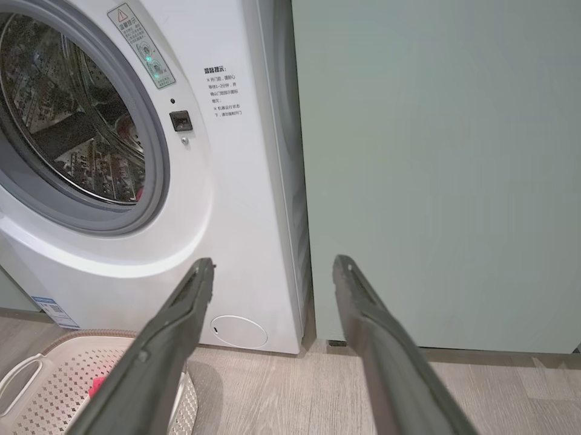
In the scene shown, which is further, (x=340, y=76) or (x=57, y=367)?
(x=57, y=367)

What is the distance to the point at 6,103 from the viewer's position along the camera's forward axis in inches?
16.20

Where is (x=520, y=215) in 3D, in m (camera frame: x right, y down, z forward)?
(0.252, -0.002, 0.335)

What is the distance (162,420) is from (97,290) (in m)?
0.587

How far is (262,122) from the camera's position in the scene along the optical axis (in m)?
0.298

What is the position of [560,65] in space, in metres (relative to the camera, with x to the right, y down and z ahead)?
(0.223, -0.126, 0.246)

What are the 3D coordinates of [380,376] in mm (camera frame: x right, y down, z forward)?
(20, 35, 66)

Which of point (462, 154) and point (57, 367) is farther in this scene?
point (57, 367)

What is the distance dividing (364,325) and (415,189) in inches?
11.23

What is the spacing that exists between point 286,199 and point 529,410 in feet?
1.747

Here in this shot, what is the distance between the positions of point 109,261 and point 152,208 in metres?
0.175

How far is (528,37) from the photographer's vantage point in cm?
23.6

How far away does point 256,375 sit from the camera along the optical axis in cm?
56.3

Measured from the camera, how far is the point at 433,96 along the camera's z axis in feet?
0.888

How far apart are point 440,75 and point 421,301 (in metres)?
0.305

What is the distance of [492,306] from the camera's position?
1.393 feet

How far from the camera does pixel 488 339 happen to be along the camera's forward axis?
470 millimetres

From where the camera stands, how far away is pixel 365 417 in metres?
0.495

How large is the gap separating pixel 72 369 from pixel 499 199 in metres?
0.725

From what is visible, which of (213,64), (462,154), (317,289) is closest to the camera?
(213,64)

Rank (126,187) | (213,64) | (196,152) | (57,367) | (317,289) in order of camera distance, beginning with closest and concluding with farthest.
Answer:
(213,64), (196,152), (317,289), (57,367), (126,187)

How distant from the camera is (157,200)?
0.397 meters
